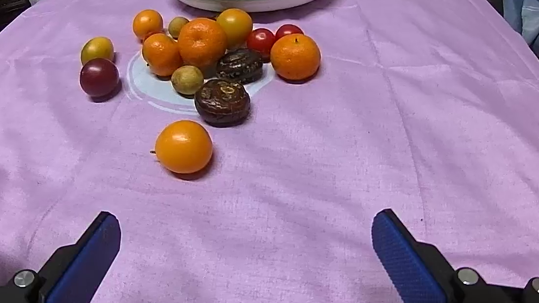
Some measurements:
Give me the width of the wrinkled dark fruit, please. 4.3 centimetres
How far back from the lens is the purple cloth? 21.4 centimetres
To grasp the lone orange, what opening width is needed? 3.7 centimetres
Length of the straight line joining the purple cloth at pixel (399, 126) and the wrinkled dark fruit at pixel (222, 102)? 13.8 centimetres
